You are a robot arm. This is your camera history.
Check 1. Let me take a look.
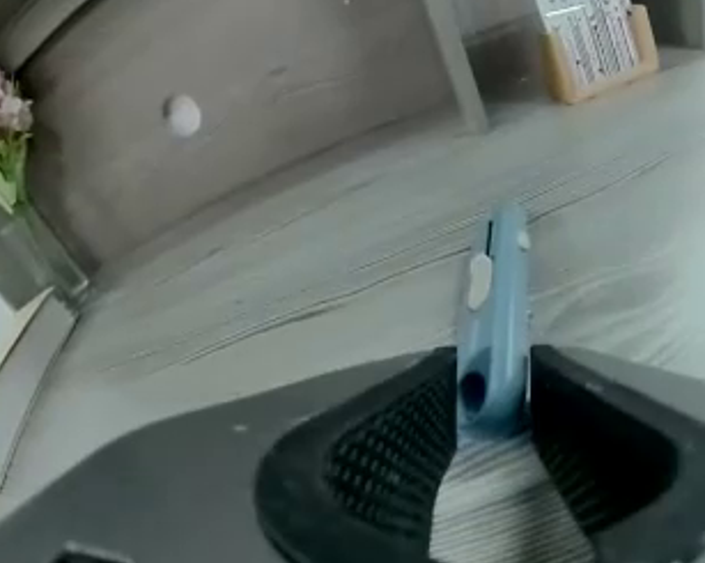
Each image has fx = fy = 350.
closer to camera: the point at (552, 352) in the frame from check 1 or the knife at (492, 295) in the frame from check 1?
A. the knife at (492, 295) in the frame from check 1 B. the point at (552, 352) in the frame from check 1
B
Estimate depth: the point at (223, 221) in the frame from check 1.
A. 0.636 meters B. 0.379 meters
B
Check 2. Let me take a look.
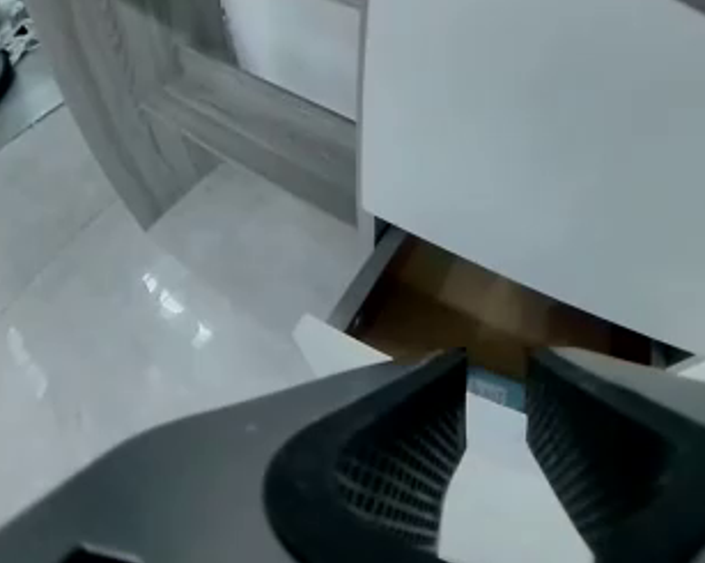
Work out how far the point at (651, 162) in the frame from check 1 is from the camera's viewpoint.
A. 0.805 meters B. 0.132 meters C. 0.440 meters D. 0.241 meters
B
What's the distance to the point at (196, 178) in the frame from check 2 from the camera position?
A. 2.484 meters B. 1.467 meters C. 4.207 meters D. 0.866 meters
D
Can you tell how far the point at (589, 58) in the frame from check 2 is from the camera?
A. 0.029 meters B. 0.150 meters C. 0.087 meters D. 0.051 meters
D
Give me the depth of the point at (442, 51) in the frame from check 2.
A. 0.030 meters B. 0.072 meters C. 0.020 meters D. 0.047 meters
B
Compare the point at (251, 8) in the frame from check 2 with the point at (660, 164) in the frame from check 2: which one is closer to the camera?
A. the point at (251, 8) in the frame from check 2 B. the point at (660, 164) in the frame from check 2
B
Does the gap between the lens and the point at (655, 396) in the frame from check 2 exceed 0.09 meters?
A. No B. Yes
A
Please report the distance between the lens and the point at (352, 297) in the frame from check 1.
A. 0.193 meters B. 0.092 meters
A
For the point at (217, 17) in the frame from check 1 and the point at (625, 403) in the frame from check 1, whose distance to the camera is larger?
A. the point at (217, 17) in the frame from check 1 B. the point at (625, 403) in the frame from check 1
A
